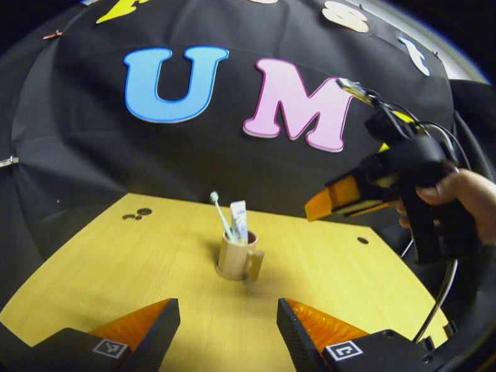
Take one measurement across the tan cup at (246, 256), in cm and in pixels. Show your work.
Physical size ≈ 9.5 cm
Endpoints: (220, 250), (262, 260)
Size in pixels = √((262 − 220)² + (260 − 250)²) = 43 px
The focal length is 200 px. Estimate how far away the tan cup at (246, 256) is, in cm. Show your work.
Distance = focal length × physical size / size in pixels = 200 × 9.5 / 43 = 44.2 cm
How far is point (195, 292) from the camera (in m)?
0.39
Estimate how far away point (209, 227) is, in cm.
63.8
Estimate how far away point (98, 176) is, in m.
0.63
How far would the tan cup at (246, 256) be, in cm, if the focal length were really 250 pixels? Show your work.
Distance = focal length × physical size / size in pixels = 250 × 9.5 / 43 = 55.2 cm
